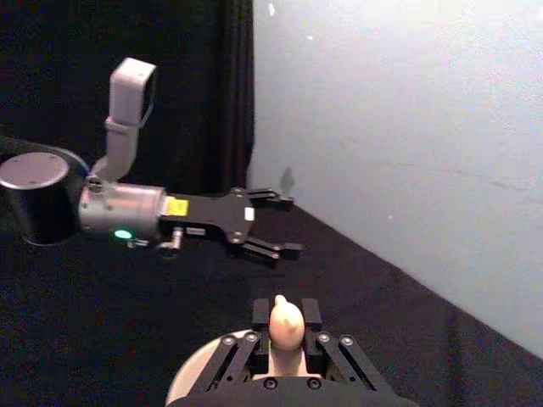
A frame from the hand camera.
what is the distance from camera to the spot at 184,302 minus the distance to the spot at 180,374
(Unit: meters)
0.199m.

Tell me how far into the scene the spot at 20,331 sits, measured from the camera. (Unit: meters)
0.368m.

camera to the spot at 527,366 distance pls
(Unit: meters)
0.356m.

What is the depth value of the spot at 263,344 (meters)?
0.135m.

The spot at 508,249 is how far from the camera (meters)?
0.400m.

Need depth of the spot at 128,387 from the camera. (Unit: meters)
0.310m.

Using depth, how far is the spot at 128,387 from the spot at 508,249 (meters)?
0.446m.

